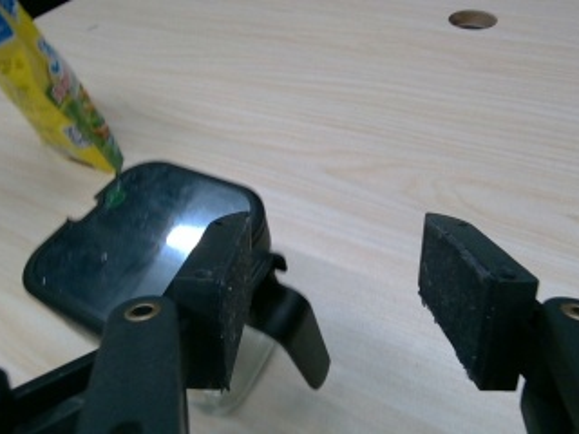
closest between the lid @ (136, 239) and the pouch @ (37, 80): lid
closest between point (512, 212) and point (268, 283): point (268, 283)
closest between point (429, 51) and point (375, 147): point (375, 147)
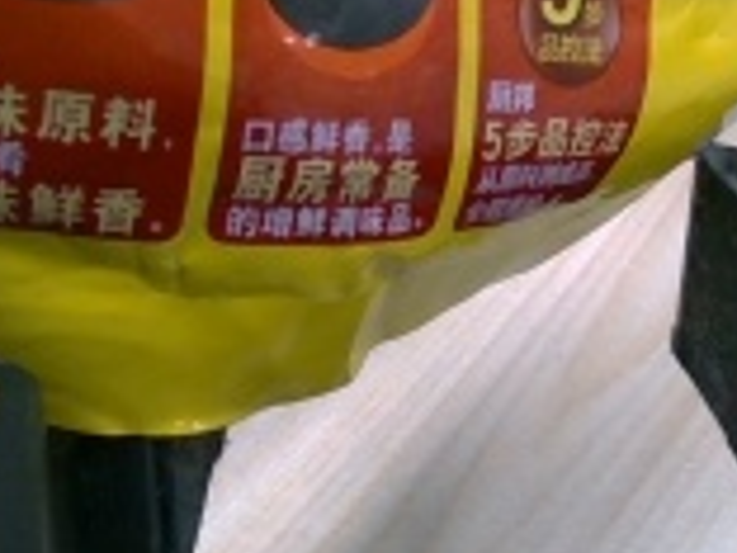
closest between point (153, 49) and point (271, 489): point (153, 49)
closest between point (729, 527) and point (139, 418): point (139, 418)
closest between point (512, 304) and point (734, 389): point (734, 389)
